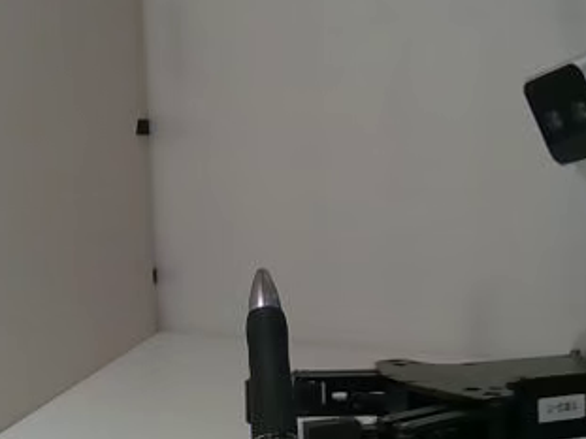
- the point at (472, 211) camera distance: 78 centimetres
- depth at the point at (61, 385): 72 centimetres
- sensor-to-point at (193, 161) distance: 86 centimetres
